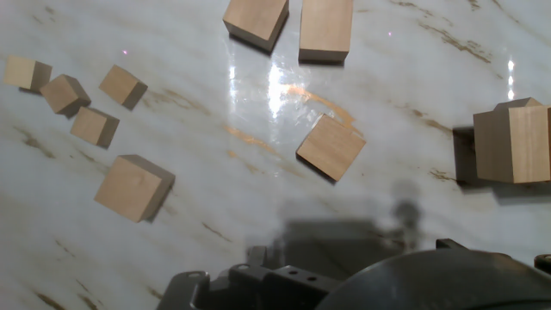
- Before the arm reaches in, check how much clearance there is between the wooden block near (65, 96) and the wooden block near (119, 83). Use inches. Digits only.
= 0.9
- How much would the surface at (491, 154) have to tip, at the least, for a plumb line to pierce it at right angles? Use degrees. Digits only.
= 89
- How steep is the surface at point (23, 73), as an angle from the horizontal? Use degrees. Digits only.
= 2
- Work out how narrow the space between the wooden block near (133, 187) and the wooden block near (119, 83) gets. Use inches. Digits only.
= 1.9
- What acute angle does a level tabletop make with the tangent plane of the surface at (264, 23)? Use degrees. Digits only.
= 2
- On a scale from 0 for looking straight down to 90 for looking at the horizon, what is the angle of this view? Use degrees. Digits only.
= 1
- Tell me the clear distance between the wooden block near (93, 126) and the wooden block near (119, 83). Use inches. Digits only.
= 0.6
